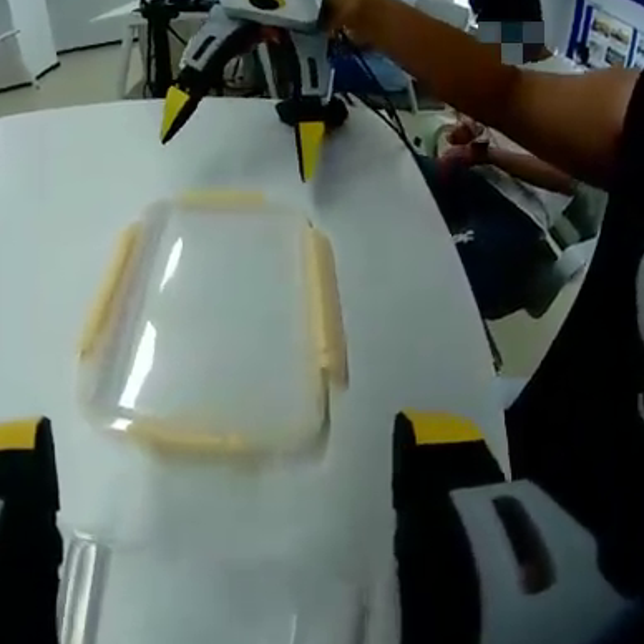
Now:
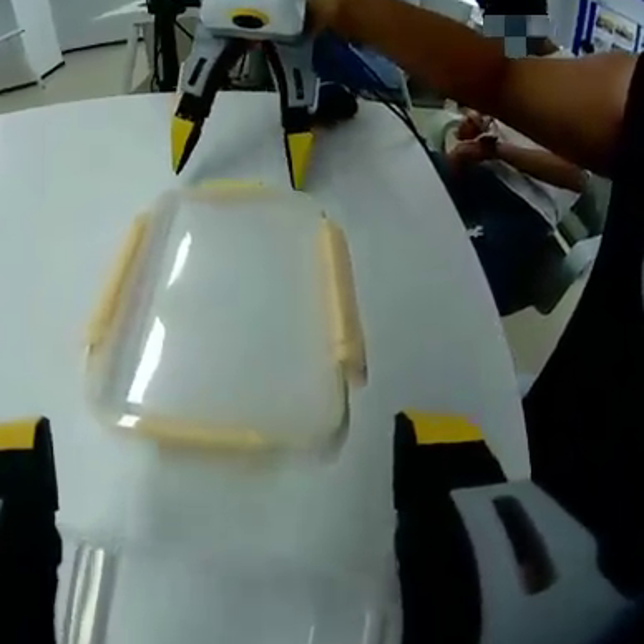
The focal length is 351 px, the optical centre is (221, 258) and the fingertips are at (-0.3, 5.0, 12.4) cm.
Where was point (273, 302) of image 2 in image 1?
[259, 310]
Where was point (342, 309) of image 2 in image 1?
[326, 317]
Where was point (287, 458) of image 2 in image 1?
[275, 460]
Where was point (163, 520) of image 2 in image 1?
[156, 520]
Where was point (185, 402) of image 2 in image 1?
[176, 406]
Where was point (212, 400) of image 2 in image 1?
[201, 404]
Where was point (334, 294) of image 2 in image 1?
[318, 302]
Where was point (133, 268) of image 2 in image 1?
[124, 275]
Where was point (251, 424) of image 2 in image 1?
[238, 427]
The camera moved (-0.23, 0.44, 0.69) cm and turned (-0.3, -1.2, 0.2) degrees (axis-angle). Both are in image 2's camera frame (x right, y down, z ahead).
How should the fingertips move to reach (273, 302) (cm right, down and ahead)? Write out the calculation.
Match in image 1: (259, 310)
Lens distortion: small
Without the rotation = (259, 310) rotated by (0.3, 1.2, -0.2) degrees = (267, 308)
Parallax in x = 267 − 273 = -6 px, too small to triangulate
Estimated depth ≈ 22.0 cm
Right of the camera = (x − centre x) × depth / focal length = (273 − 221) × 22.0 / 351 = 3.3 cm
Down from the camera = (y − centre y) × depth / focal length = (302 − 258) × 22.0 / 351 = 2.8 cm
Offset = (right, down, depth) − fingertips = (3.3, 2.8, 22.0) − (-0.3, 5.0, 12.4) = (3.6, -2.2, 9.6) cm
Would closing now pinch that exact spot? no
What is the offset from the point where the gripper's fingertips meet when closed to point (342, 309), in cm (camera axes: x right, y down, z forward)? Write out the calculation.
Match in image 1: (326, 317)
Lens distortion: small
Without the rotation = (326, 317) rotated by (0.3, 1.2, -0.2) degrees = (334, 315)
Parallax in x = 334 − 342 = -8 px, too small to triangulate
Estimated depth ≈ 20.4 cm
Right of the camera ≈ 7.4 cm
Down from the camera ≈ 3.1 cm
Offset = (right, down, depth) − fingertips = (7.4, 3.1, 20.4) − (-0.3, 5.0, 12.4) = (7.7, -1.9, 8.0) cm
Would closing now pinch that exact spot? no
